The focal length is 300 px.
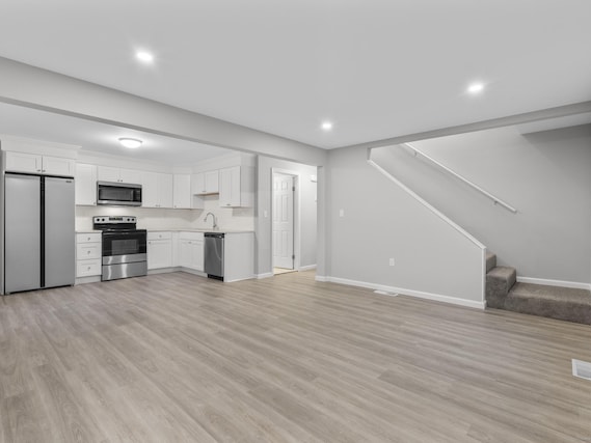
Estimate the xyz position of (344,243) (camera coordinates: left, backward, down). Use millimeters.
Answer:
(-865, -5391, 388)

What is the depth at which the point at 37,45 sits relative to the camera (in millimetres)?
2221

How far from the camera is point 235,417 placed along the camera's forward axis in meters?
1.79

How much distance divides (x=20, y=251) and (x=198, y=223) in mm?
3318

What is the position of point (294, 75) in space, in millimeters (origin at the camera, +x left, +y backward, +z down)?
(9, -2682, -1287)

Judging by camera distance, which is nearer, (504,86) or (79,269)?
(504,86)

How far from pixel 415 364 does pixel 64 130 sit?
206 inches

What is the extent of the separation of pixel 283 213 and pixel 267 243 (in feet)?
3.66

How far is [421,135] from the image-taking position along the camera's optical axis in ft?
14.5

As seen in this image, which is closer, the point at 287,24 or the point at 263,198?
the point at 287,24

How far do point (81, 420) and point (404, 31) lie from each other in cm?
314

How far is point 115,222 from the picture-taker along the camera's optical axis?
6235 mm

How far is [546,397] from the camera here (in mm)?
1942

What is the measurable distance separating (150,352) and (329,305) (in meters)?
2.21

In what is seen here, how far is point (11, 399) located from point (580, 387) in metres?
3.76

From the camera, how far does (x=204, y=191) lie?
6.73 meters

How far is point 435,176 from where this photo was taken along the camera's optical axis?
528 centimetres

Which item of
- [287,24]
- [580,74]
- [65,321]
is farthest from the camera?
[65,321]

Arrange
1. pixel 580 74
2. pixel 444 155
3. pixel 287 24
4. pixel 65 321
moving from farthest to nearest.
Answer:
pixel 444 155 > pixel 65 321 > pixel 580 74 > pixel 287 24

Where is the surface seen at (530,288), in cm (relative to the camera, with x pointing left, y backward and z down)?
(-309, -399, 89)

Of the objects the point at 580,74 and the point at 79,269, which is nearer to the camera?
the point at 580,74

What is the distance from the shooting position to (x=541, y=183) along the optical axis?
4.33 meters

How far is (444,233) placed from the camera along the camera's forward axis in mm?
4244
